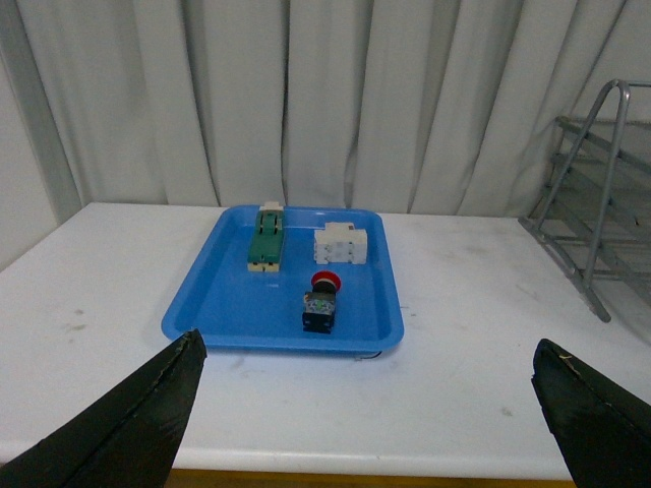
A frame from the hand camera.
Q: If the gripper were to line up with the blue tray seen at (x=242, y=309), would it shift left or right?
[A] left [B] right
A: [A]
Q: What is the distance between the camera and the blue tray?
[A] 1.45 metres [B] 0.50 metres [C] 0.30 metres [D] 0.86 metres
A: [B]
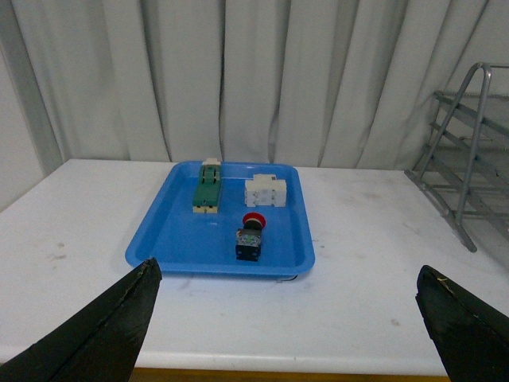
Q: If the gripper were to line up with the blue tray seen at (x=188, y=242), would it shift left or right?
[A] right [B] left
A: [B]
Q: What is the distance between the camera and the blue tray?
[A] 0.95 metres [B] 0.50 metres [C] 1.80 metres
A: [B]
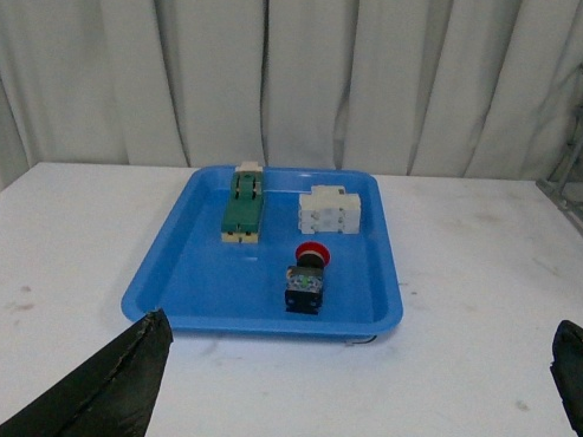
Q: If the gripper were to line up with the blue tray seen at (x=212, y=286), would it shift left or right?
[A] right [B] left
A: [B]
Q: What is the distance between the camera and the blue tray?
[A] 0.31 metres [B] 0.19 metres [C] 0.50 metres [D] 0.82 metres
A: [C]
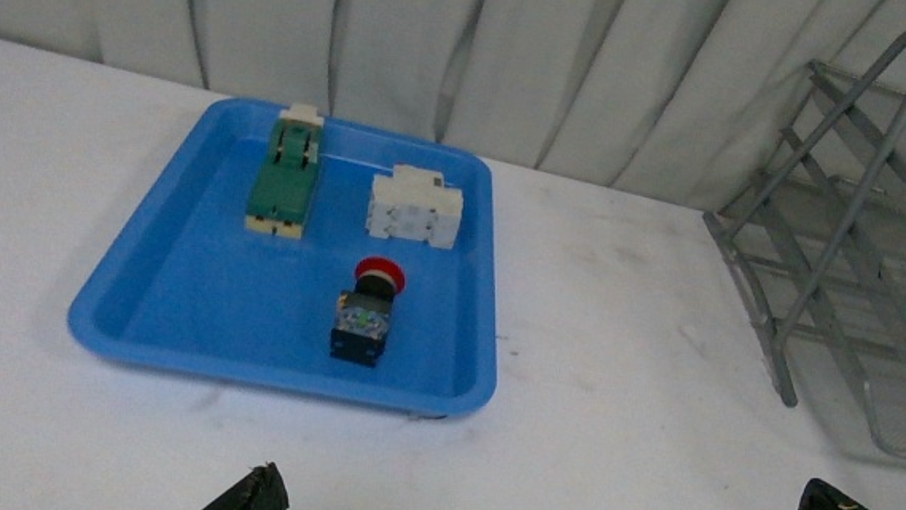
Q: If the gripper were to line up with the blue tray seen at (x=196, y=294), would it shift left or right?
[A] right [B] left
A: [B]
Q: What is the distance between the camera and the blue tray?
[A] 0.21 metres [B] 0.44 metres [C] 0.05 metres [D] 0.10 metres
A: [B]
